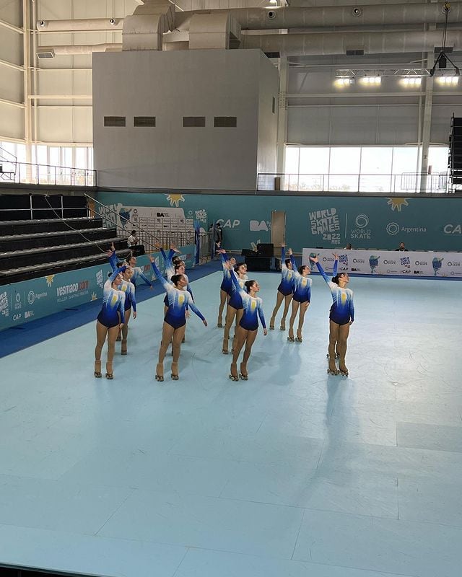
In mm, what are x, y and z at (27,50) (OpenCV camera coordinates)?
(-13593, -15959, 40344)

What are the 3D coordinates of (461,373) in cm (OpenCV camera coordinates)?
(473, 174, 1237)

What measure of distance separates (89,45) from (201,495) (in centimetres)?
3661

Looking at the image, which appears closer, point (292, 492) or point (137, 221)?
point (292, 492)

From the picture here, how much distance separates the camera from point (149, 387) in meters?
10.9

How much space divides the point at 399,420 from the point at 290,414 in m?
1.72

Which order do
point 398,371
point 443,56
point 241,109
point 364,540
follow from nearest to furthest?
1. point 364,540
2. point 398,371
3. point 443,56
4. point 241,109

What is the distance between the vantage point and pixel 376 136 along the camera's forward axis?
3822 centimetres

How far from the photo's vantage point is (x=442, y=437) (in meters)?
8.88

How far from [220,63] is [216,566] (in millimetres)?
29389

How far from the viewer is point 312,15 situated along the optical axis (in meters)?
30.2

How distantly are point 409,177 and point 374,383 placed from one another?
950 inches

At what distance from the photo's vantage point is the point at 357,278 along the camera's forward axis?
26750mm

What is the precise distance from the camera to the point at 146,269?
23672 mm

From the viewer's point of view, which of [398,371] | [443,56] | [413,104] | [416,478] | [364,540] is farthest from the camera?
[413,104]

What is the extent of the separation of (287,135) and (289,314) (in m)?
23.7

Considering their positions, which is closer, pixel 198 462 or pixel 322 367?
pixel 198 462

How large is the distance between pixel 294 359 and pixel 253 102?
70.1 ft

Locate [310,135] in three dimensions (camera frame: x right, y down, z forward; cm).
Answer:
(516, -988, 3903)

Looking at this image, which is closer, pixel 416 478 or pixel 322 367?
pixel 416 478

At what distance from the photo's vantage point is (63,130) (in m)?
41.8

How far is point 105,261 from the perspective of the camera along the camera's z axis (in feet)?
75.8

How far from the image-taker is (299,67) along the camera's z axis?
3862 cm
